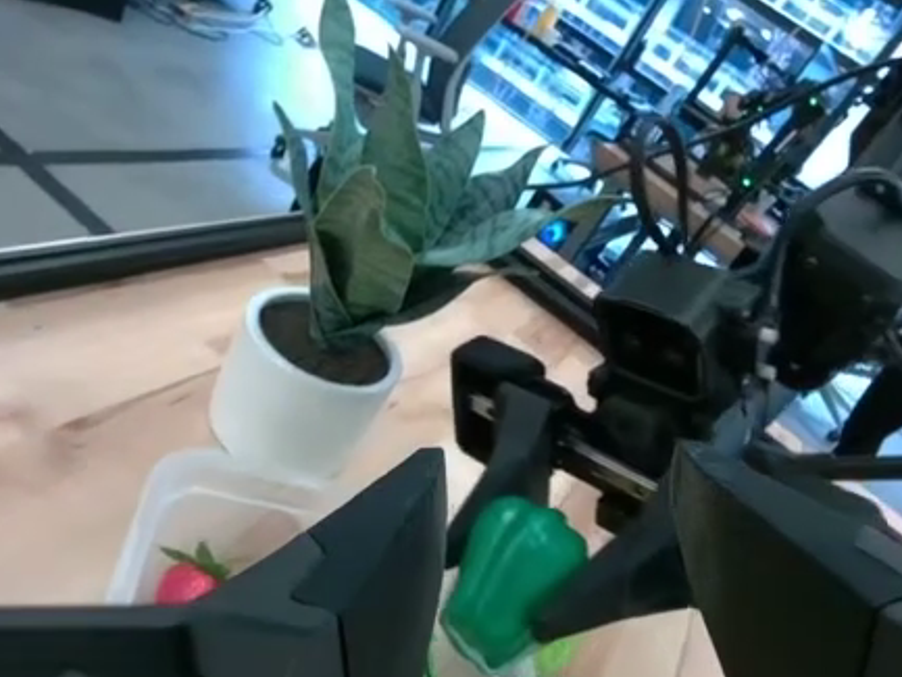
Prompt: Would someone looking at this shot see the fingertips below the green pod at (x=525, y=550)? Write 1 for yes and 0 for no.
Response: 0.

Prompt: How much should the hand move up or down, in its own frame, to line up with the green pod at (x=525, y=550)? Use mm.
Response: Down by 79 mm.

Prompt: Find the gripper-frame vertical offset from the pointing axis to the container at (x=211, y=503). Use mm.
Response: Down by 101 mm.

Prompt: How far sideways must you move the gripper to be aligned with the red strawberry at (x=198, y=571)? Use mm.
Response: Left by 135 mm.

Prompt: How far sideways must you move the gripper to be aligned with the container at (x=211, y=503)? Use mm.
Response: Left by 131 mm.

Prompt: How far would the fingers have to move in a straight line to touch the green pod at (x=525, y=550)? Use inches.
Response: 4.6 in.

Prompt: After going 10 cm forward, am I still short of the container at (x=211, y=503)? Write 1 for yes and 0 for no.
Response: 1

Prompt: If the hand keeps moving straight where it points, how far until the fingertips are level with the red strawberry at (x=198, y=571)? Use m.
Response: 0.137 m.

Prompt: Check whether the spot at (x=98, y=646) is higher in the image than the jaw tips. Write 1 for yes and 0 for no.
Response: 0.

